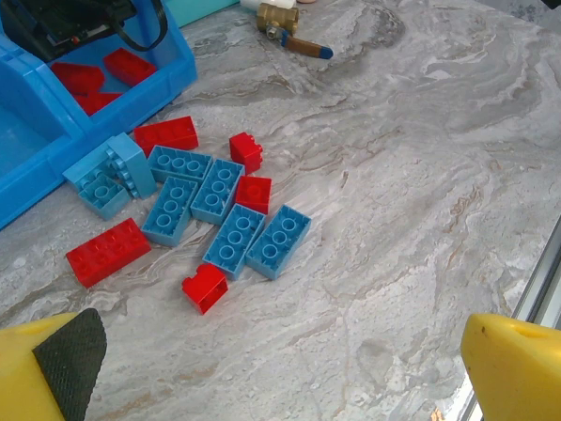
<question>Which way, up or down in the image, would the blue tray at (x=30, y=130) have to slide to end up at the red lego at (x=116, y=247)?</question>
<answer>Down</answer>
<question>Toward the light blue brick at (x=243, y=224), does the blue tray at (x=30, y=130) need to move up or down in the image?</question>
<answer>Down</answer>
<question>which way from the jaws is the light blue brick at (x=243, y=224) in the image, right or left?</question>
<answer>Left</answer>
